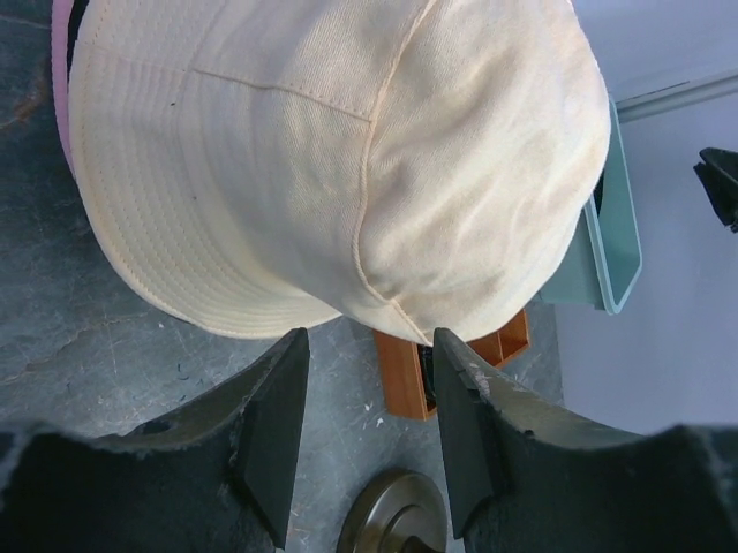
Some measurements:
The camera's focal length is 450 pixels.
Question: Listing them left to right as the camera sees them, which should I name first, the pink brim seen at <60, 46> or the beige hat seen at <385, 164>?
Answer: The pink brim

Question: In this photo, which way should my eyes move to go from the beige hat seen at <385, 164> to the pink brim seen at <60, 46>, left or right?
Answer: Left

